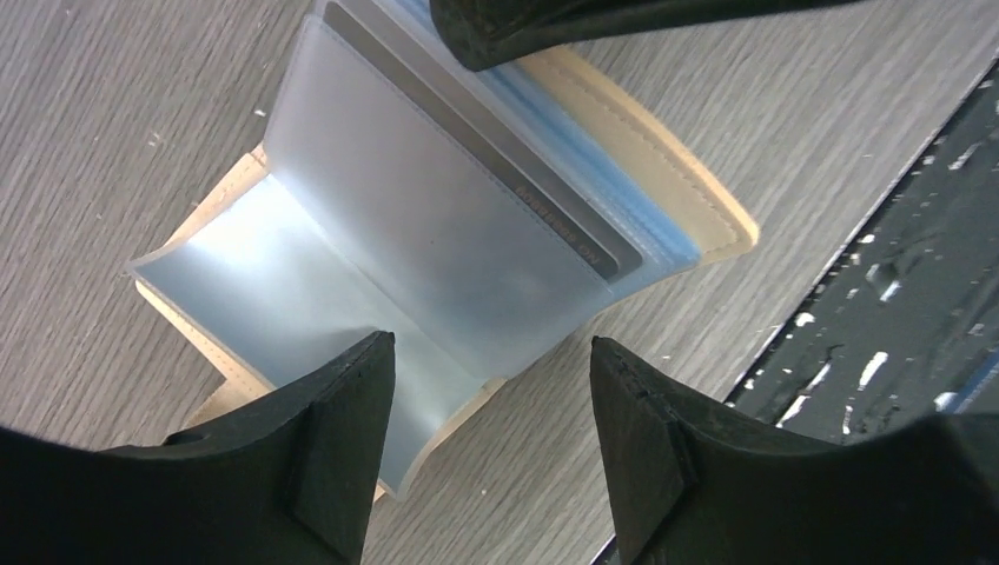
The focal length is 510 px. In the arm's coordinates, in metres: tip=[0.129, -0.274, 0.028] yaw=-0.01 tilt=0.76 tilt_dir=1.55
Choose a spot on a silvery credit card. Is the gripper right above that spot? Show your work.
Silvery credit card: pixel (549, 197)
Spot straight below the gripper: (490, 346)
Gap right in the picture: about 0.013 m
Gap up in the picture: about 0.041 m
Picture right, in the arm's axes = (cos(yaw), sin(yaw)) = (cos(-0.01), sin(-0.01)) = (1.000, -0.010)
Picture up, in the arm's axes = (-sin(yaw), cos(yaw)) = (0.010, 1.000)
Move = gap right * picture right + gap up * picture up = 0.013 * (1.000, -0.010) + 0.041 * (0.010, 1.000) = (0.013, 0.041) m
Target = tip + move = (0.129, -0.274) + (0.013, 0.041) = (0.142, -0.233) m
Length of the move = sqrt(0.013^2 + 0.041^2) = 0.043 m
Lined up (within 0.02 m)? 0.043 >= 0.02, so no
